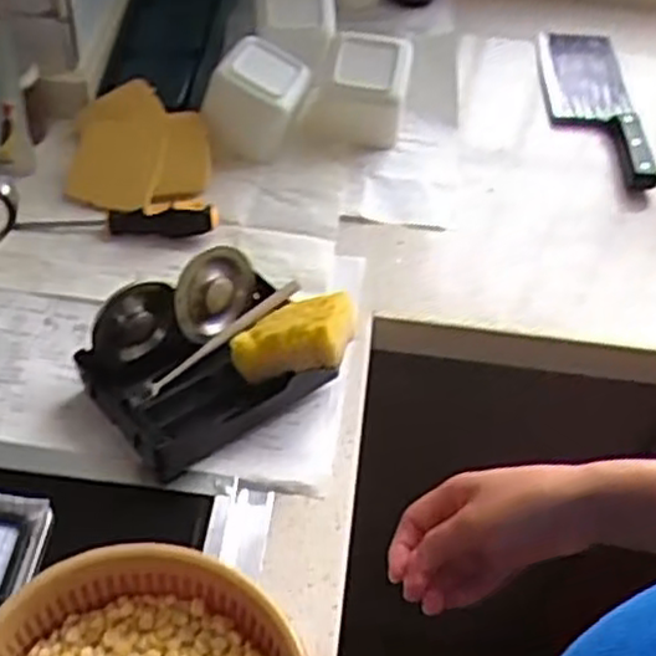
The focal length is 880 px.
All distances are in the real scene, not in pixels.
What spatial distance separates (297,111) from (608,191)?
341 mm

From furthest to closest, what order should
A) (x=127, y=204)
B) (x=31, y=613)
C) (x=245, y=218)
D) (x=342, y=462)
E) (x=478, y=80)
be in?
(x=478, y=80) → (x=127, y=204) → (x=245, y=218) → (x=342, y=462) → (x=31, y=613)

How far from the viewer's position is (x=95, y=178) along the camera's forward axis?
3.085 ft

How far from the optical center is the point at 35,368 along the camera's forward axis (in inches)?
28.87

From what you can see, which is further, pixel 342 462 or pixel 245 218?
pixel 245 218

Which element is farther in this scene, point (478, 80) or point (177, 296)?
point (478, 80)

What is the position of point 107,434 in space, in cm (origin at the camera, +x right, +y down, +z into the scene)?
(-17.9, 8.6, 69.3)

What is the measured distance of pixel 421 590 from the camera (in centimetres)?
55.1

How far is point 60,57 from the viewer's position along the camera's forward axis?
0.966m

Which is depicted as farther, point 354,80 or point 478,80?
point 478,80

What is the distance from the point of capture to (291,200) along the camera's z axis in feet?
2.991

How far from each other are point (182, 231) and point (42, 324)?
0.164 metres

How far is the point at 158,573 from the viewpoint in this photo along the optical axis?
551 mm

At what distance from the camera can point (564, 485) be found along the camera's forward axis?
52.2 centimetres

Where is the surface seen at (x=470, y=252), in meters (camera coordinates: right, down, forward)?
(0.139, -0.073, 0.907)

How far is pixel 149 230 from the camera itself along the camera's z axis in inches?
33.15

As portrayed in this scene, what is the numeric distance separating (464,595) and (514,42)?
32.48 inches

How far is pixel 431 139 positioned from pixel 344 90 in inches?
5.36

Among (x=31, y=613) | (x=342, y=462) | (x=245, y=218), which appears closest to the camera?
(x=31, y=613)

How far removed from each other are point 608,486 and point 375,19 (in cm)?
83.9

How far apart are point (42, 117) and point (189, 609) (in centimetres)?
60.4

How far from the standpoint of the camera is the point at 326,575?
0.633 metres

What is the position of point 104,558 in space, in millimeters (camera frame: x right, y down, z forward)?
(-140, 144, 530)
